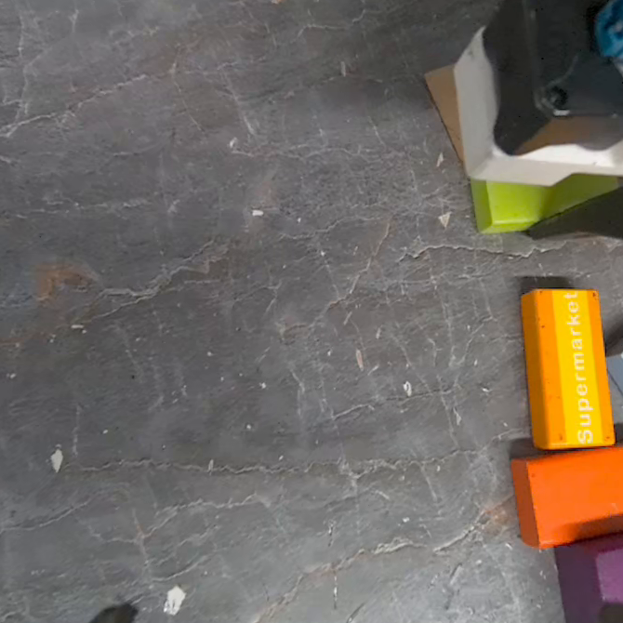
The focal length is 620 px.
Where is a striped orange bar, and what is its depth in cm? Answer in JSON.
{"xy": [565, 353], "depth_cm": 24.2}
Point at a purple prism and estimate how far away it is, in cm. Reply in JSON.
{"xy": [621, 566], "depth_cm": 21.8}
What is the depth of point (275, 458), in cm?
22.7
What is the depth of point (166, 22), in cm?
24.9
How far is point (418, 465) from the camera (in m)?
0.238
